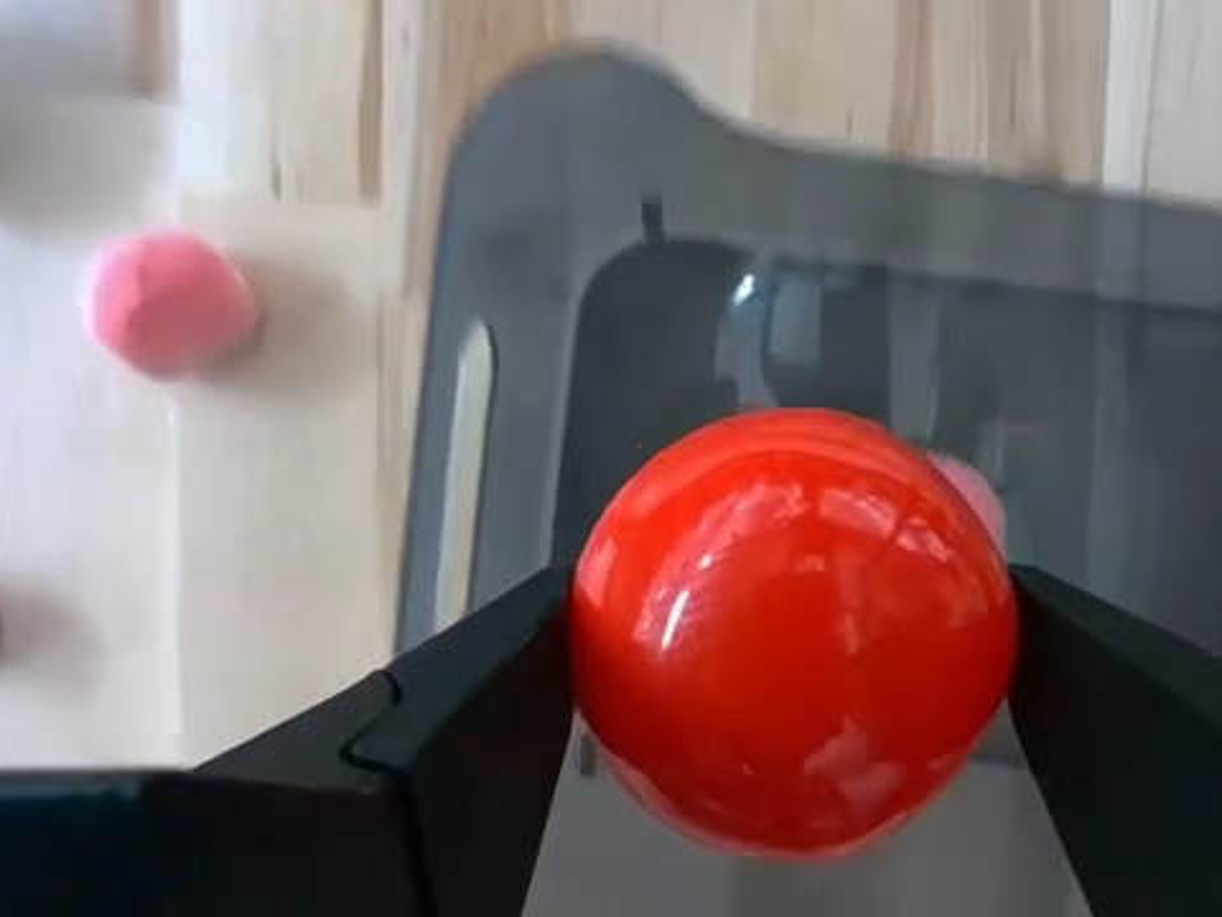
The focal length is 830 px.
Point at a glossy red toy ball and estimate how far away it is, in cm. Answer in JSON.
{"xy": [793, 607], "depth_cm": 8.7}
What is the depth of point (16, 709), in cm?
19.7
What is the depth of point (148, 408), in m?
0.20
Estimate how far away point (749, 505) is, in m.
0.09
